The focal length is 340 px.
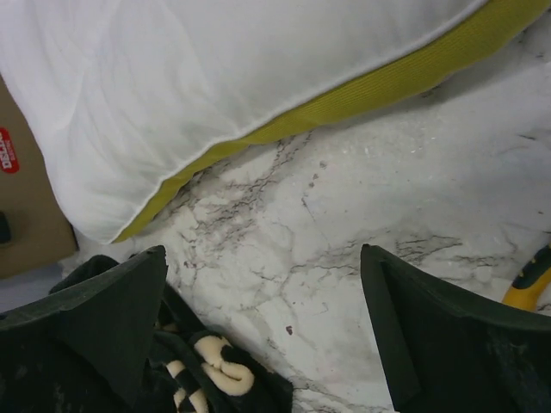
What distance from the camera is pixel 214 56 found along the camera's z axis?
0.168 m

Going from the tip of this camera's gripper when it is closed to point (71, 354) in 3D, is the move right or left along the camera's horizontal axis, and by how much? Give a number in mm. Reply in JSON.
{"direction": "left", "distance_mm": 44}

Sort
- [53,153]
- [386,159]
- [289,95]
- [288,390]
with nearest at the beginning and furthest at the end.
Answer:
1. [289,95]
2. [386,159]
3. [288,390]
4. [53,153]

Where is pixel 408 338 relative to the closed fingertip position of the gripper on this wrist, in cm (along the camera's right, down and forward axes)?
(4.3, 1.8, -5.3)

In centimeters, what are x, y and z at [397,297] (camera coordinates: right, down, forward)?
(3.7, 2.7, 10.5)

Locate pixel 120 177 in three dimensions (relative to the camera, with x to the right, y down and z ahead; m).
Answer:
(-0.136, -0.027, 0.288)

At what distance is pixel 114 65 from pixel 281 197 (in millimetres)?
152

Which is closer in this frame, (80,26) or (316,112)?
(316,112)

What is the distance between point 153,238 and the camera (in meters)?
0.429

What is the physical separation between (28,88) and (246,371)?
0.369 metres

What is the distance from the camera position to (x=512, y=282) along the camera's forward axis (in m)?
0.176

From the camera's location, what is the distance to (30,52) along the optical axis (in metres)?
0.329

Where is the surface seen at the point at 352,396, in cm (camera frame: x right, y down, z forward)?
(6.1, 15.3, 27.3)

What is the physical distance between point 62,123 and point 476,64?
13.83 inches

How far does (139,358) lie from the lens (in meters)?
0.118

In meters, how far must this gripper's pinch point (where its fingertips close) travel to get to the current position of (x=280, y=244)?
0.139

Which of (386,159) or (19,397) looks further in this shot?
(386,159)

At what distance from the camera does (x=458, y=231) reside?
0.635 feet

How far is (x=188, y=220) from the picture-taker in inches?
14.48

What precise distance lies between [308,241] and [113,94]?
0.592 ft

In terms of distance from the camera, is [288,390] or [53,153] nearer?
[288,390]

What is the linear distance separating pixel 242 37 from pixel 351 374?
25.2 centimetres

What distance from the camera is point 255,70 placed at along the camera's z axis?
15.9cm

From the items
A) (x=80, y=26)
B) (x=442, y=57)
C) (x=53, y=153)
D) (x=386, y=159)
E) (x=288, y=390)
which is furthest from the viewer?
(x=53, y=153)

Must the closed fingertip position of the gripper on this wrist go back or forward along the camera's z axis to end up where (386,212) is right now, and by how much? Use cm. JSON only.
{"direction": "forward", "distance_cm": 7.1}

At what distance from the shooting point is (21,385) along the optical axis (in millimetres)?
65
